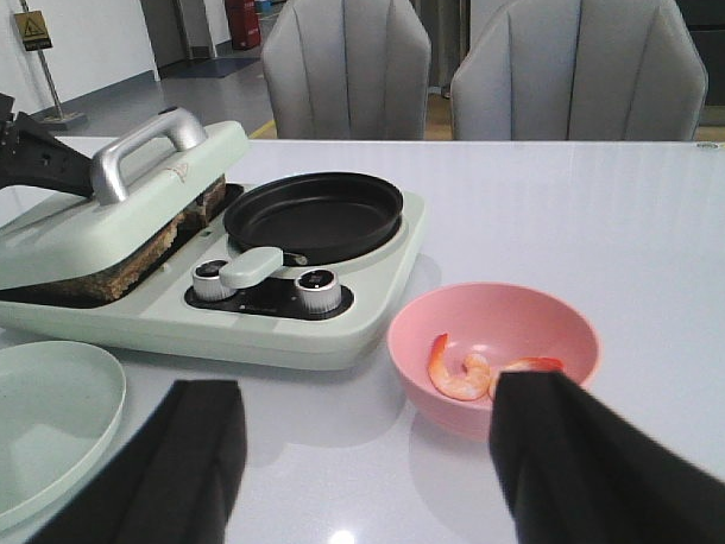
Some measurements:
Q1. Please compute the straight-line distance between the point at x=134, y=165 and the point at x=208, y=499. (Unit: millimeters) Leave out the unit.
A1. 516

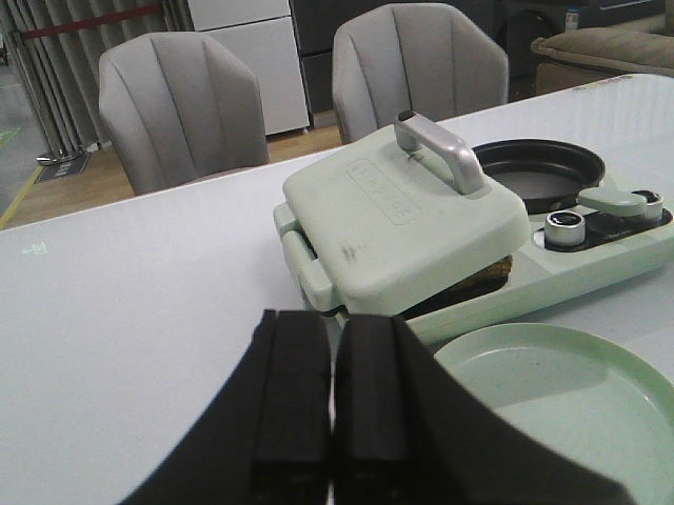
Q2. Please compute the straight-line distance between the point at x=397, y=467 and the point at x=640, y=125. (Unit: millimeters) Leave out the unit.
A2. 912

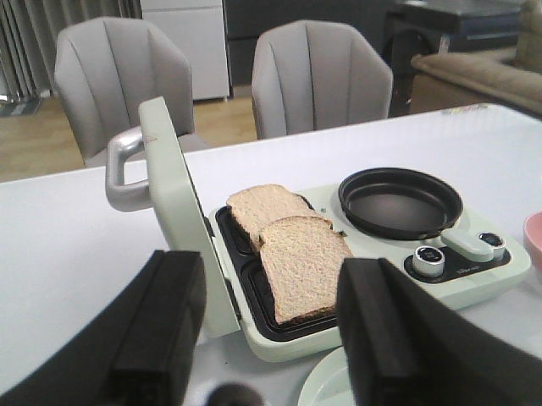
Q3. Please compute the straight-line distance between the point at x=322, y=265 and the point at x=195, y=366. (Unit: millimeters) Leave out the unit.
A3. 173

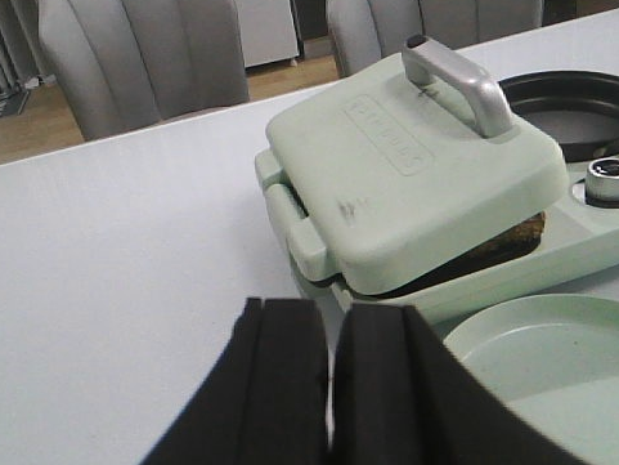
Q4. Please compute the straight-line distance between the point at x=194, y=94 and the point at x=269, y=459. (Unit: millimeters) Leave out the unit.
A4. 1746

